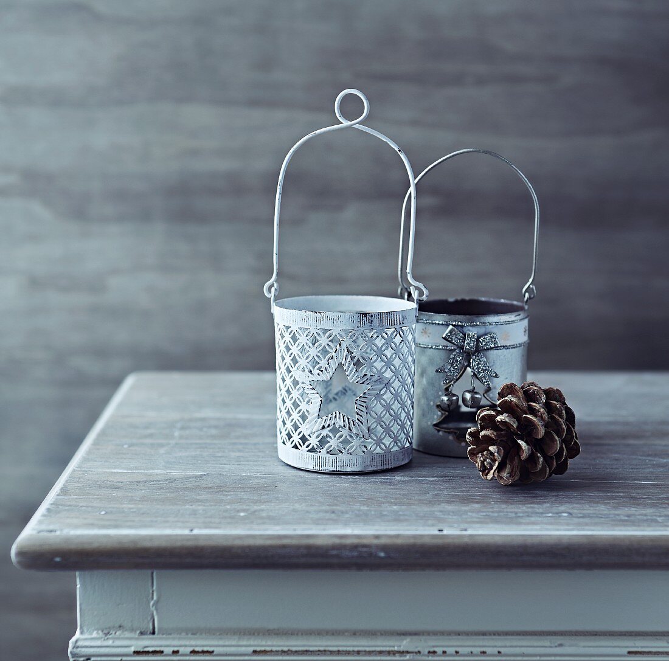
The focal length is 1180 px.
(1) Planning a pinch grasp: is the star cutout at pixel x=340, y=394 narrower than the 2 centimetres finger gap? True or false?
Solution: False
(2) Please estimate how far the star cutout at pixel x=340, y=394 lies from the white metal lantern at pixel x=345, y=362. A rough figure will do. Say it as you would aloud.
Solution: Two centimetres
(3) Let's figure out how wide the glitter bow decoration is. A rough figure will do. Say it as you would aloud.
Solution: Four centimetres
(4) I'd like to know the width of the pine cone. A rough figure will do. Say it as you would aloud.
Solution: Five centimetres
